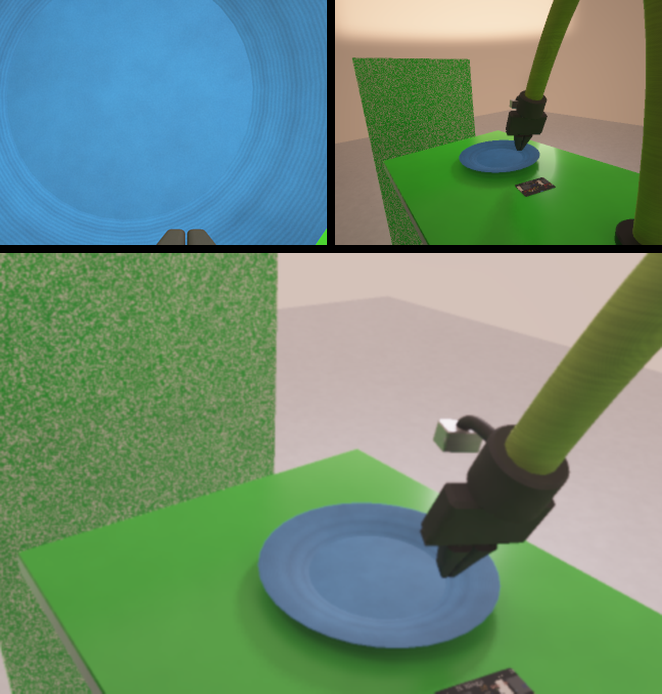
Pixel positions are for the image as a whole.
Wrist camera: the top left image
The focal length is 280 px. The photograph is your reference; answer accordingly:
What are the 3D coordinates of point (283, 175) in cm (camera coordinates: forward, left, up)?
(14.5, -6.4, -2.8)

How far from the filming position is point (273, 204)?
0.472ft

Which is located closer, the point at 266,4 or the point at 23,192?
the point at 266,4

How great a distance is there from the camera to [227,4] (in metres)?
0.163

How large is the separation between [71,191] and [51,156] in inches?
0.96

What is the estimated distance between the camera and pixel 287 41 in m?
0.150

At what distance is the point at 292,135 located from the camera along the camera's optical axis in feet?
0.479

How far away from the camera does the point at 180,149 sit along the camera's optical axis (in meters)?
0.163

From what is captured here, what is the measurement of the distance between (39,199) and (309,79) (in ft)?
0.556

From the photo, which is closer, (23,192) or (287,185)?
(287,185)

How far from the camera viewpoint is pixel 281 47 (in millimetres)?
152

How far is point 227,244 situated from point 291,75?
9.8cm

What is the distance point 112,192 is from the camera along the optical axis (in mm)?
168

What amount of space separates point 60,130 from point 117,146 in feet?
0.122

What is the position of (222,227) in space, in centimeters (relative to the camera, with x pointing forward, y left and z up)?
(15.0, -3.2, -5.7)

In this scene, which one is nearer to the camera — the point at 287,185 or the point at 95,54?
the point at 287,185

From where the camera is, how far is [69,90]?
178 mm

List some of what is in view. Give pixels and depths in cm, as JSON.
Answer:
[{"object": "plate", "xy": [161, 120], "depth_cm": 16.6}]
